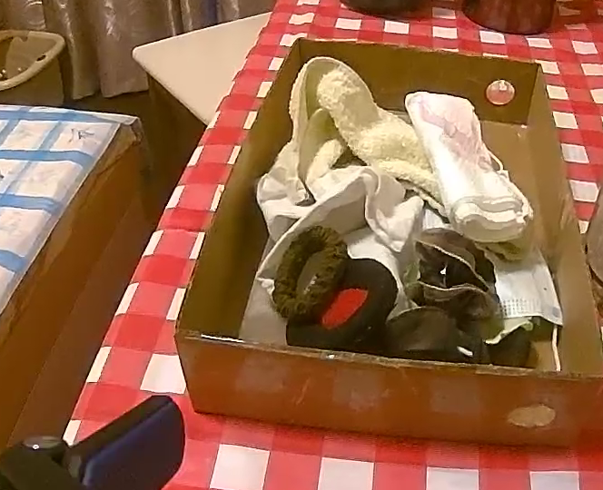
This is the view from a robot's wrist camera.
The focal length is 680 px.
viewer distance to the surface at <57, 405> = 96.5 centimetres
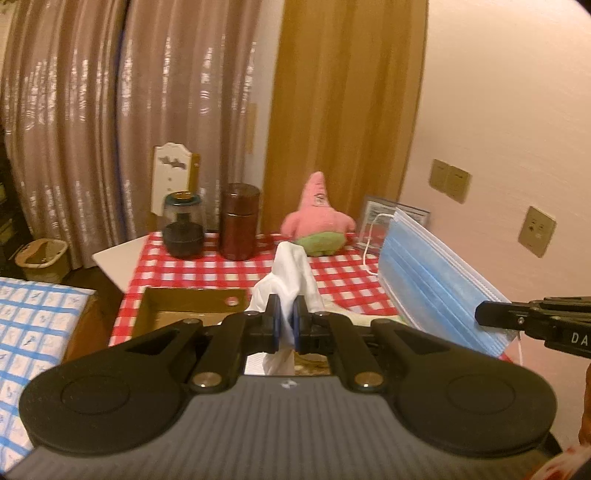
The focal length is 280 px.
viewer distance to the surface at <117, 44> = 108.5 centimetres
